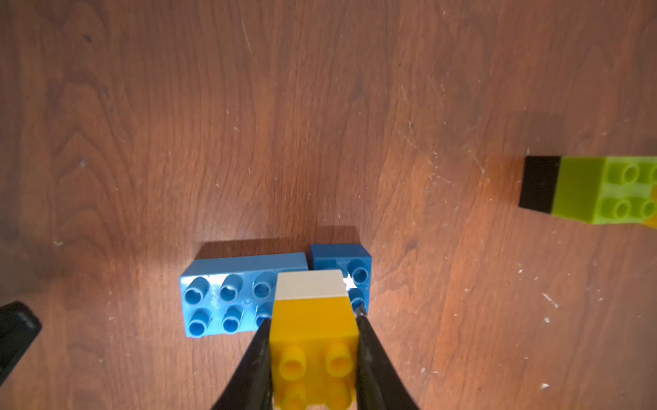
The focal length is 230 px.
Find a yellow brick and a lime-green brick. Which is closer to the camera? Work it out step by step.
Yellow brick: at (313, 333), depth ≈ 7.5 cm
Lime-green brick: at (587, 188), depth ≈ 11.9 cm
Depths: 7.5 < 11.9
Closer: yellow brick
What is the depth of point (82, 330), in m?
0.12
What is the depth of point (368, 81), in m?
0.13
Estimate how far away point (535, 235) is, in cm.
16.0
